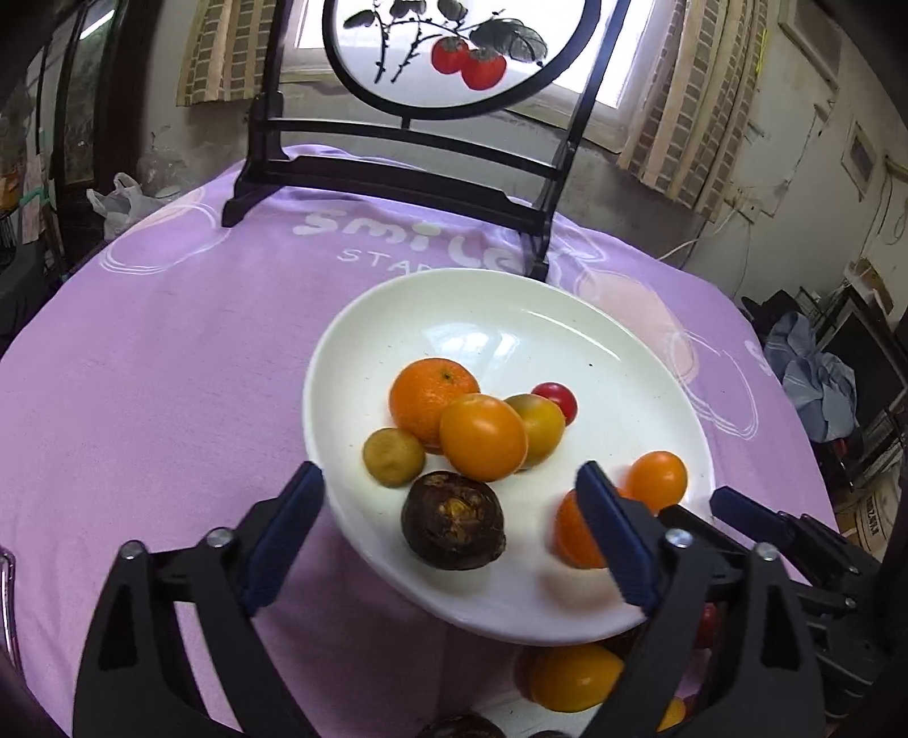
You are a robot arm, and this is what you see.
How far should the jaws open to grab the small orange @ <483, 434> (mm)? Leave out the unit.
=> 35
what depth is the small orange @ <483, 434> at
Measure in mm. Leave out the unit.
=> 137
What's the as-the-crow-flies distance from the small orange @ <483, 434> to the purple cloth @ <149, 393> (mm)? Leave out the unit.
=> 198
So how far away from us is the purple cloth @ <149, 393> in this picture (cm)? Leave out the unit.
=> 15.5
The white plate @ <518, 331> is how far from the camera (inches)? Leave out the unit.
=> 10.4
